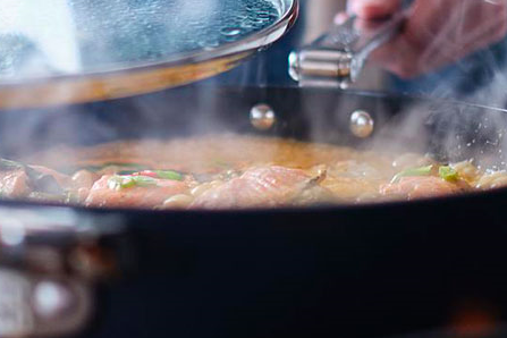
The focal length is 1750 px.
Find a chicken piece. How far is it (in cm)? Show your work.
Location: (256, 188)
Endpoints: (194, 201), (314, 178)
Size in pixels = sqrt((314 - 194)^2 + (201 - 178)^2) = 122 px
Actual size ≈ 5.0 cm
Distance = focal length * actual size / size in pixels = 1750 * 5.0 / 122 = 71.7 cm
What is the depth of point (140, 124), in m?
0.867
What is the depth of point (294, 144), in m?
0.849
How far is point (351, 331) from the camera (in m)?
0.570
